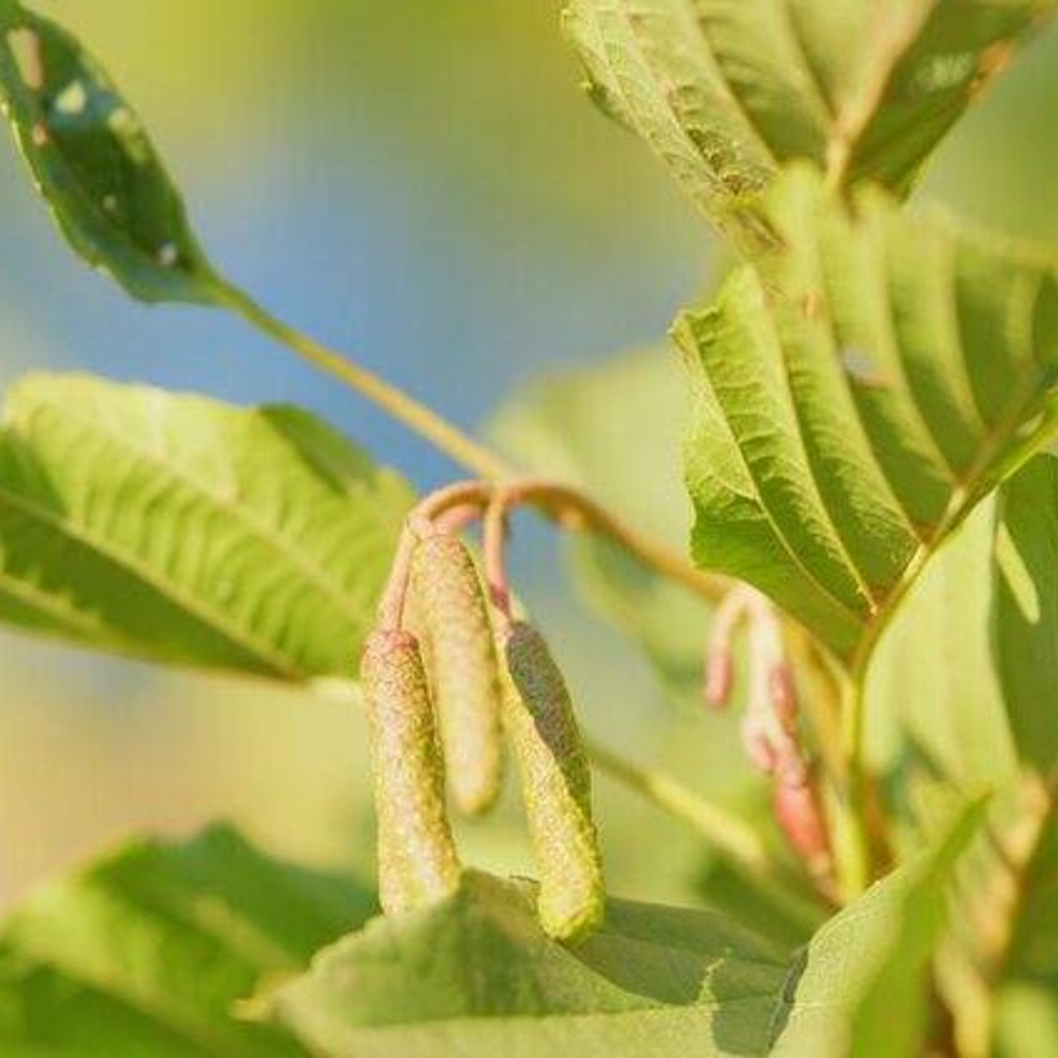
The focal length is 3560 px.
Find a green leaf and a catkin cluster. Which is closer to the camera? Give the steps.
Green leaf: pixel (135, 530), depth ≈ 36.6 cm
Catkin cluster: pixel (472, 732), depth ≈ 28.0 cm
Comparison: 28.0 < 36.6
Closer to the camera: catkin cluster
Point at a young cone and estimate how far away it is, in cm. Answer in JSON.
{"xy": [552, 784], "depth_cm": 28.0}
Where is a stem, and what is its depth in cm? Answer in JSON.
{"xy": [470, 447], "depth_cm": 34.4}
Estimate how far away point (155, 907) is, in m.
0.348
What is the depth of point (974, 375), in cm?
27.9
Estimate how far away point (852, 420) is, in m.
0.289
